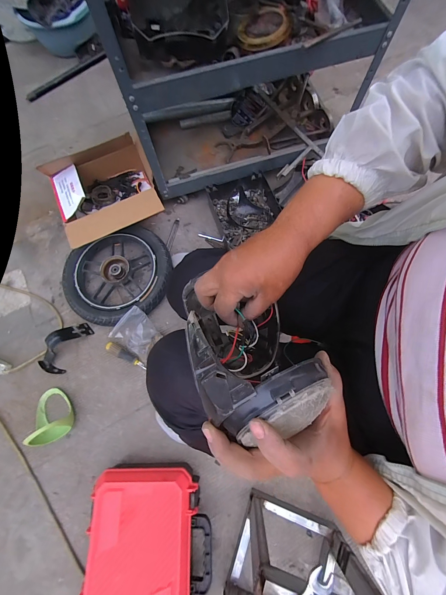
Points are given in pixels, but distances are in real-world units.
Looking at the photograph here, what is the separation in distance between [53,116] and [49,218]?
1.559 ft

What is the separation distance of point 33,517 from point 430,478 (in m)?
1.00

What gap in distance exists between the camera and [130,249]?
937mm

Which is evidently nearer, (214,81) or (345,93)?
(214,81)

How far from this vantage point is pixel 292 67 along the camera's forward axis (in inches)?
24.47

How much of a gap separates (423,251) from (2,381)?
110.8 cm

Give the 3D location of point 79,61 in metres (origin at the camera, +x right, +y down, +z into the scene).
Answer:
(-0.697, -1.141, 1.232)

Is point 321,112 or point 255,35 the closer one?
point 255,35

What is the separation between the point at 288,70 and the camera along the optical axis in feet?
2.07

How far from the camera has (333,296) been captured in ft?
1.26

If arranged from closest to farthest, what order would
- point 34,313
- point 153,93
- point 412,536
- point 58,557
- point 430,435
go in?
point 430,435 → point 412,536 → point 153,93 → point 58,557 → point 34,313

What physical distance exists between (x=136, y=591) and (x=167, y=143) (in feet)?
4.32

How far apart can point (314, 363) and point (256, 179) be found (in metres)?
0.86

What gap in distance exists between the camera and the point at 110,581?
22.99 inches

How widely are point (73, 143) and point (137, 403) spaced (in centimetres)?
111.8

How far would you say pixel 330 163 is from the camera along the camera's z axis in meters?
0.26

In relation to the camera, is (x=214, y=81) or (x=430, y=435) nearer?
(x=430, y=435)

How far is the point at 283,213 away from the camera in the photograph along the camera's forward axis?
273 mm

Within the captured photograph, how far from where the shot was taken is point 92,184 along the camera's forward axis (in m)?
0.95

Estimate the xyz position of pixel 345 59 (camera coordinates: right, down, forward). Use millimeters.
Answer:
(312, -605, 648)

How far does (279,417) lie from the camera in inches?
7.64

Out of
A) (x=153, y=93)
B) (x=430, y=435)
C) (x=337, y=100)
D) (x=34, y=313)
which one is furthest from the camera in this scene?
(x=337, y=100)

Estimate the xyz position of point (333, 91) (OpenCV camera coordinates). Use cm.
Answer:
(48.5, -90.2, 111.7)
